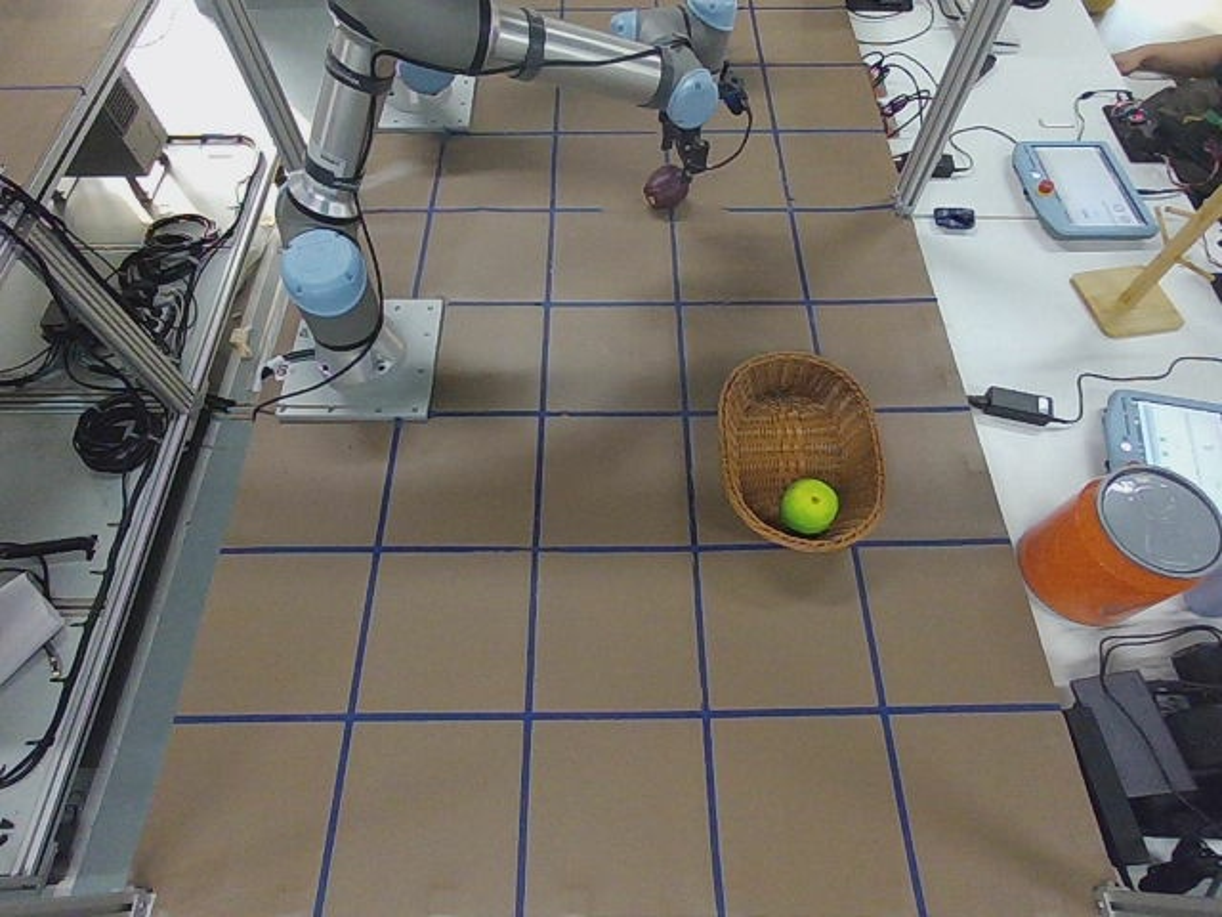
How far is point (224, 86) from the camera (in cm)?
126.9
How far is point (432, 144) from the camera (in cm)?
151.6
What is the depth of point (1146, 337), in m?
1.34
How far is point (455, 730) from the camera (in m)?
0.94
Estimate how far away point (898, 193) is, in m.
1.38
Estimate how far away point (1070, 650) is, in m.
1.06
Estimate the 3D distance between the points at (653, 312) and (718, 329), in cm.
12.3
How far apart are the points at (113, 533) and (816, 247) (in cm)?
180.5
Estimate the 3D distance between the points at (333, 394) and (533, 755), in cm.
66.8
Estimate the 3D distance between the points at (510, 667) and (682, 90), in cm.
83.2
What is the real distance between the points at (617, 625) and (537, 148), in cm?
104.5
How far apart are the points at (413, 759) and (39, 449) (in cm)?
165.8
